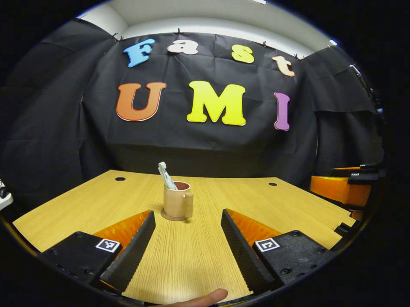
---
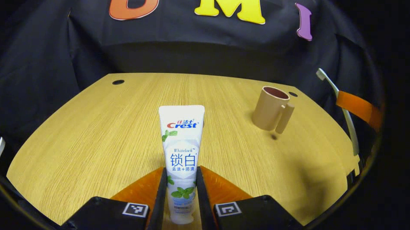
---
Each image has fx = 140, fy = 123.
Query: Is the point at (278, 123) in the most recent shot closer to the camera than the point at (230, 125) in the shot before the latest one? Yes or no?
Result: yes
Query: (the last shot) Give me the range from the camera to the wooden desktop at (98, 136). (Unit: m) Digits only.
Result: 0.223
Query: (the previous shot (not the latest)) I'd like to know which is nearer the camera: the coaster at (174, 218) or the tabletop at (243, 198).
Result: coaster
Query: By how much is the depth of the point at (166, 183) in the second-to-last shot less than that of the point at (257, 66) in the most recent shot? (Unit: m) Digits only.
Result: 0.296
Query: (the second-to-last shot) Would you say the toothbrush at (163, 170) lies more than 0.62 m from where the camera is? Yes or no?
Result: no
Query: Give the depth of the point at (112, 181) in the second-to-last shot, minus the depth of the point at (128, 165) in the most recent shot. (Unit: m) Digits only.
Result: 0.293
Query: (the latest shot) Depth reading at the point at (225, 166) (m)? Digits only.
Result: 0.223
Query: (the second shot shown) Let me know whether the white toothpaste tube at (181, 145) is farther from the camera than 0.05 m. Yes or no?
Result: yes
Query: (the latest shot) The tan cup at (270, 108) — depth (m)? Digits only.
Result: 0.286
